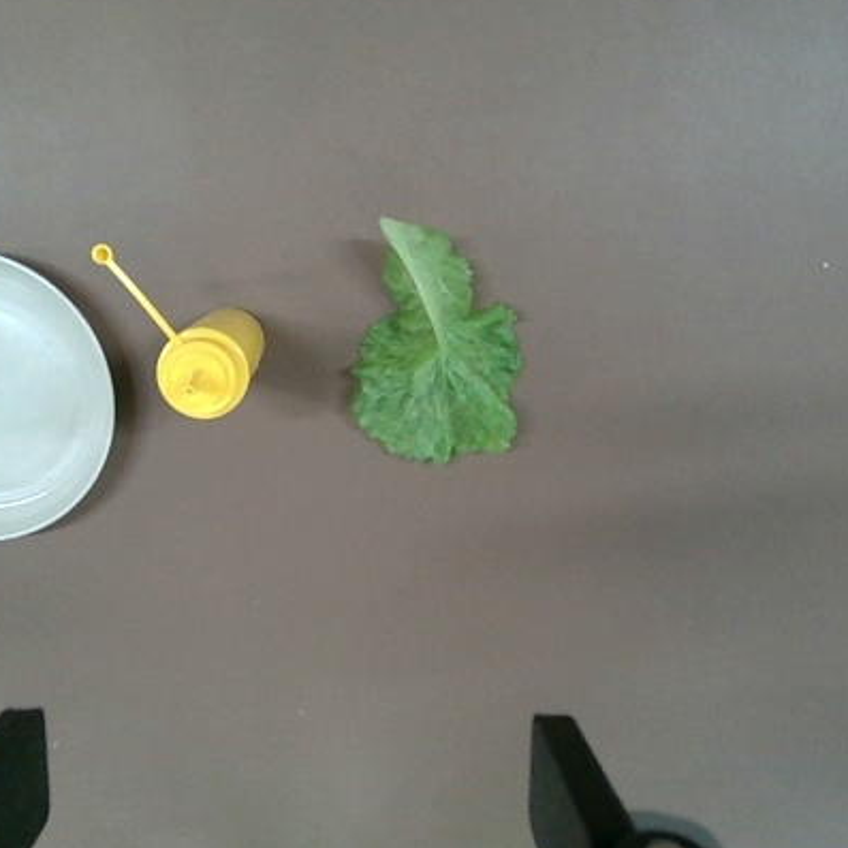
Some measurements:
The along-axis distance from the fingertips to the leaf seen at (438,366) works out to 39 cm.
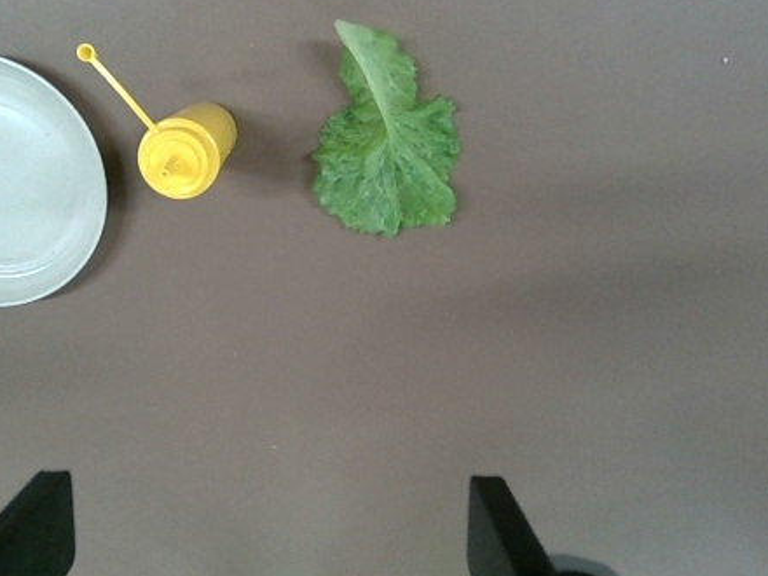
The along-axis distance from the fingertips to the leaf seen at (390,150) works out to 36 cm.
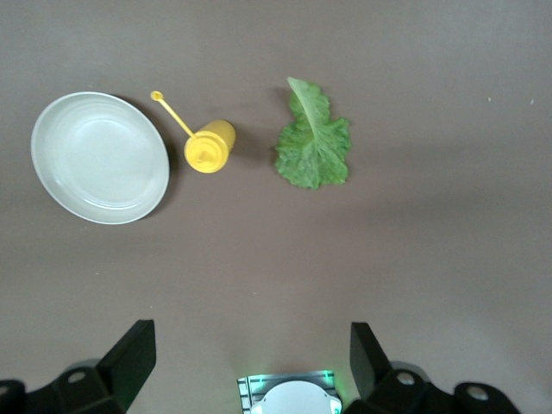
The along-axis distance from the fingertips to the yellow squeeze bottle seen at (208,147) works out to 21 cm.
